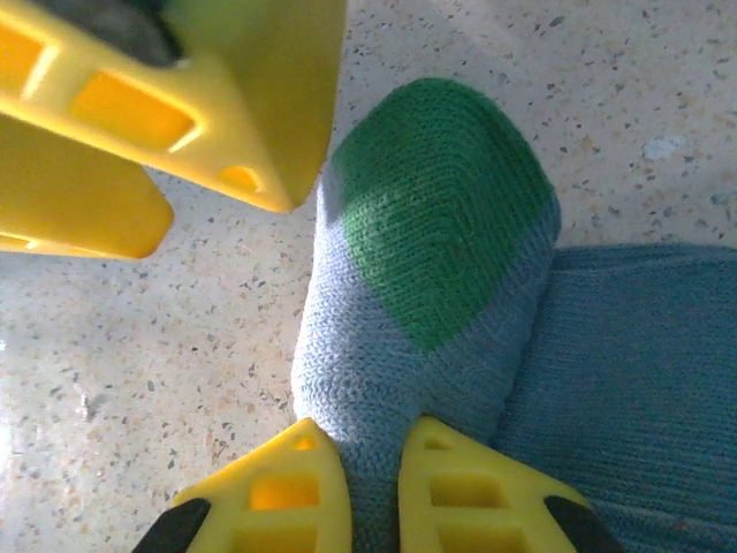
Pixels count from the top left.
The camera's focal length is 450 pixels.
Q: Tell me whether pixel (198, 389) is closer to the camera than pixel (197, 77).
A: no
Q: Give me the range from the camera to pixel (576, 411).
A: 98mm
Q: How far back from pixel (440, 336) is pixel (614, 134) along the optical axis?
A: 45mm
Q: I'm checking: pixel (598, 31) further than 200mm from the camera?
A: no
